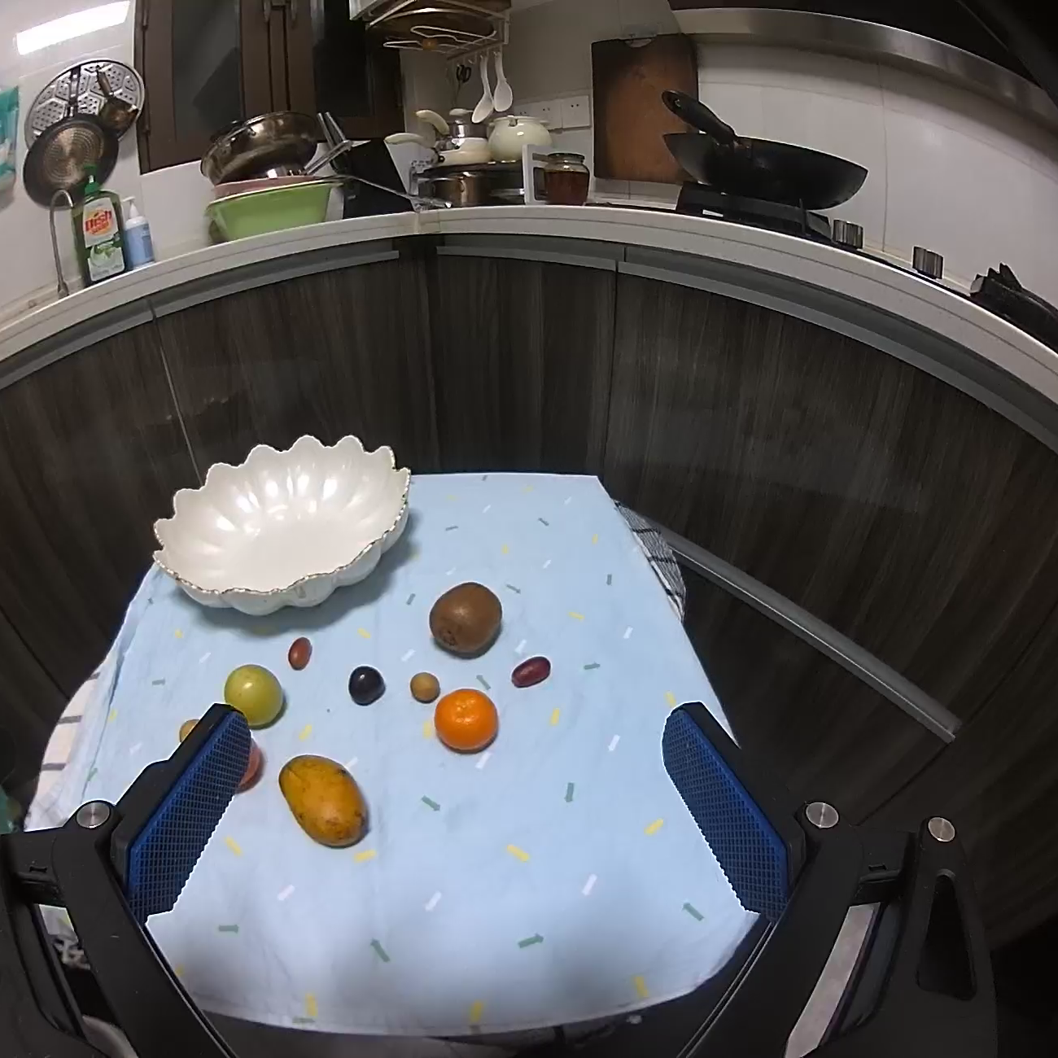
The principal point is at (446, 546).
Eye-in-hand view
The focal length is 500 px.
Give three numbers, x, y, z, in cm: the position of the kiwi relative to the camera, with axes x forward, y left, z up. (39.6, -1.1, -4.0)
